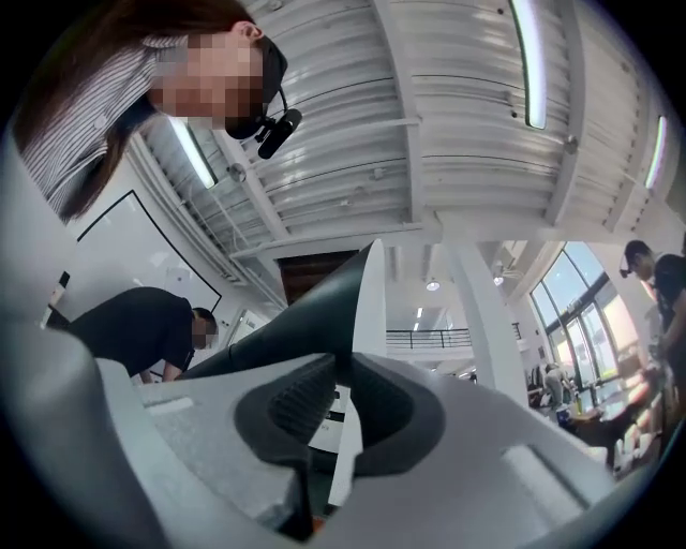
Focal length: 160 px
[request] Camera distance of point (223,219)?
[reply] About 84.2 inches
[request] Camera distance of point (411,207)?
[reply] About 59.4 inches
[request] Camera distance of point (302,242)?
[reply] About 76.5 inches
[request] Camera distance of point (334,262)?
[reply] About 84.8 inches
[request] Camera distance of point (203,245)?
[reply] About 84.4 inches
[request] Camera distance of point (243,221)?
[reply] About 84.2 inches
